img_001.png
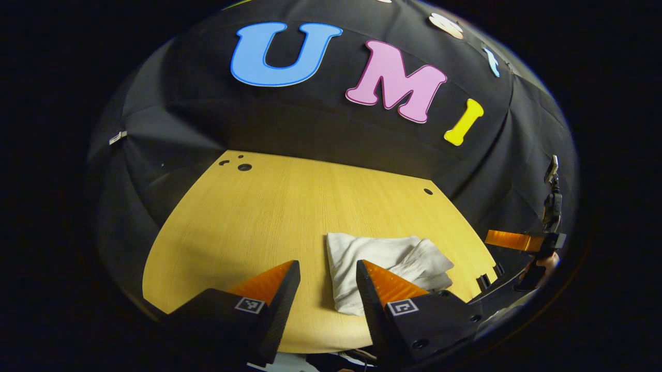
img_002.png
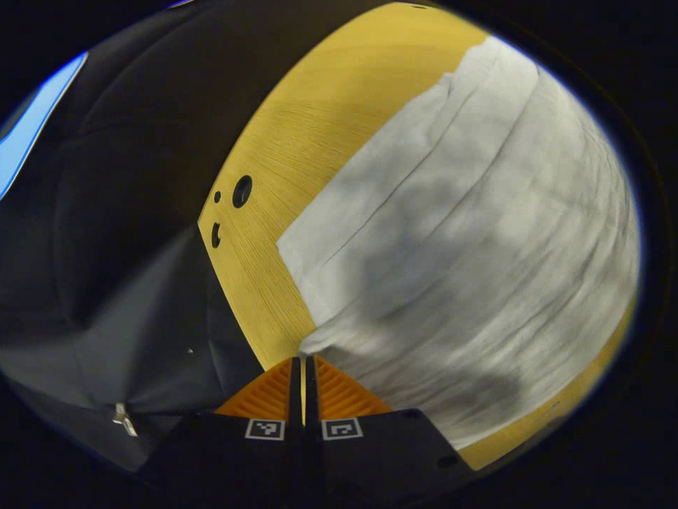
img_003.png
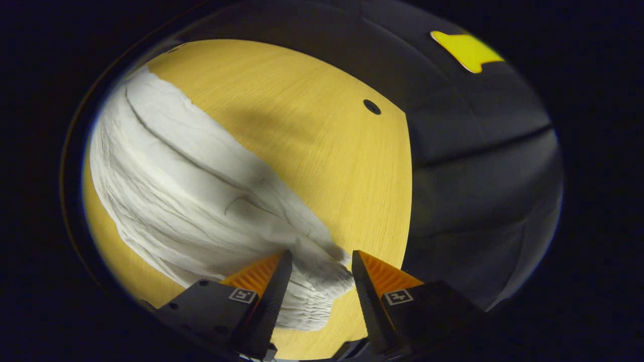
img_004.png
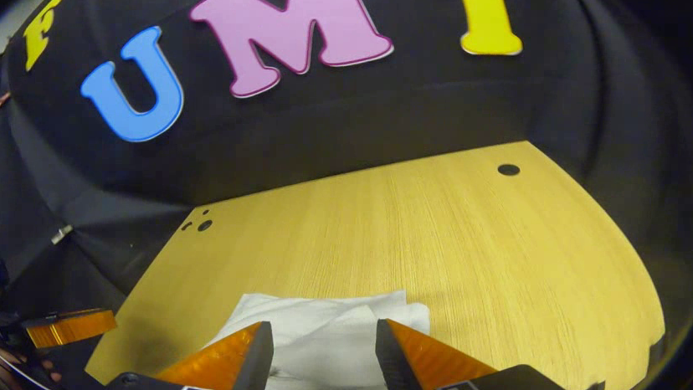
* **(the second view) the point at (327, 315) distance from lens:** 18.1 centimeters
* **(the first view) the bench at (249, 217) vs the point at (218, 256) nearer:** The point at (218, 256)
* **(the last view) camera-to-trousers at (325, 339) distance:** 31.0 centimeters
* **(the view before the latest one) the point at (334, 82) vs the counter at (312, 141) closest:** The counter at (312, 141)
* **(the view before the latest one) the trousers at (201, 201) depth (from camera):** 12.0 centimeters
